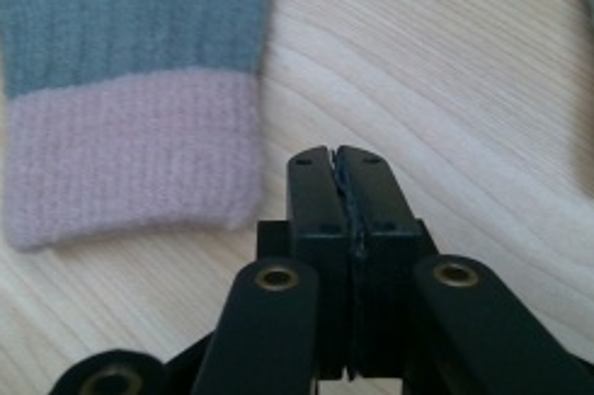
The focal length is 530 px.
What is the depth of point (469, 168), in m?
0.175
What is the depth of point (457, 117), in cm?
18.0
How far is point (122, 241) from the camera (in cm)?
17.2
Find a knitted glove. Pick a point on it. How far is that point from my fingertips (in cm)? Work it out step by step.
Where the fingertips would meet: at (329, 183), depth ≈ 11.2 cm
Knitted glove: at (129, 8), depth ≈ 19.0 cm
Ahead = object depth − fingertip depth = 19.0 − 11.2 = 7.8 cm
Right of the fingertips ≈ -6.6 cm
Down from the fingertips ≈ -5.8 cm
Total distance = √(ahead² + right² + down²) = √(7.8² + (-6.6)² + (-5.8)²) = 11.7 cm
